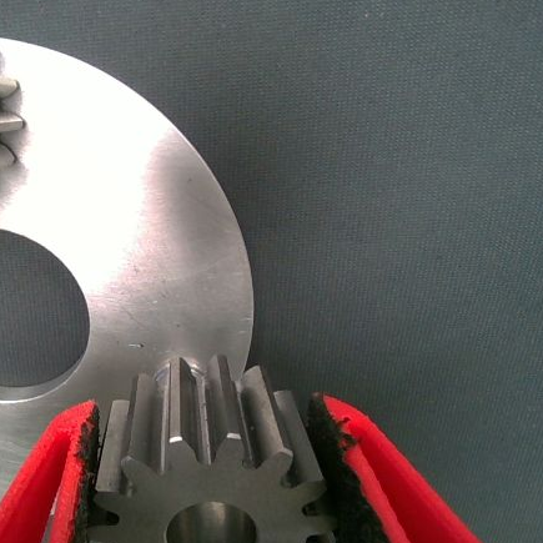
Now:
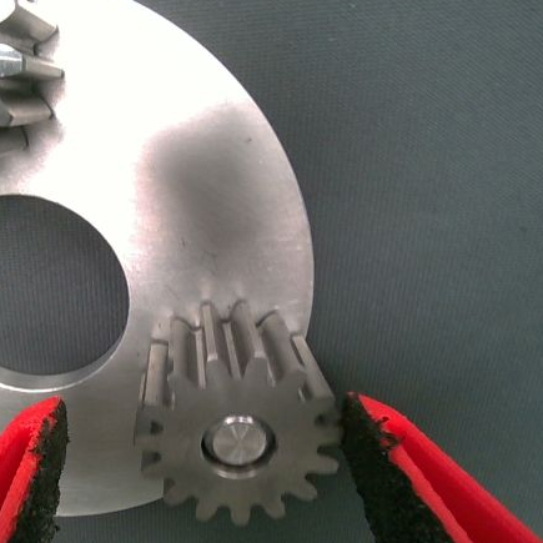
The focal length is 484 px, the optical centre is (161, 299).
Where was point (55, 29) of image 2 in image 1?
[16, 87]
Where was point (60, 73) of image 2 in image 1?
[21, 124]
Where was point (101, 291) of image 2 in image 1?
[66, 311]
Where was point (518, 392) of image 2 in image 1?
[446, 399]
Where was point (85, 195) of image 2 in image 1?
[47, 228]
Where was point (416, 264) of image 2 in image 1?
[347, 285]
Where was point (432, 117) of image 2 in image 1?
[354, 158]
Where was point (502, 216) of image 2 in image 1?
[421, 243]
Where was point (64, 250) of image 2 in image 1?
[31, 275]
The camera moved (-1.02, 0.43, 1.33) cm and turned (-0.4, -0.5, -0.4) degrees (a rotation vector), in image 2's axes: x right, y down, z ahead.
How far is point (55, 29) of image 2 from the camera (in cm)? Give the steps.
In image 1: (16, 87)
Lens distortion: small
Without the rotation = (16, 87) rotated by (0.4, 0.5, 0.4) degrees = (22, 83)
Shift in y = 83 - 29 = 54 px
Pixels from centre = 83 - 299 = -216 px
Depth = (focal length × move down - pixels from centre × move ahead) / shift = (484 × 0.43 - (-216) × 1.33) / 54 = (208.12 - (-287.28)) / 54 = 495.4 / 54 = 9.2 cm
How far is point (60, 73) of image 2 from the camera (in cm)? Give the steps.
In image 1: (21, 124)
Lens distortion: small
Without the rotation = (21, 124) rotated by (0.4, 0.5, 0.4) degrees = (26, 120)
Shift in y = 120 - 73 = 47 px
Pixels from centre = 120 - 299 = -179 px
Depth = (focal length × move down - pixels from centre × move ahead) / shift = (484 × 0.43 - (-179) × 1.33) / 47 = (208.12 - (-238.07)) / 47 = 446.19 / 47 = 9.5 cm
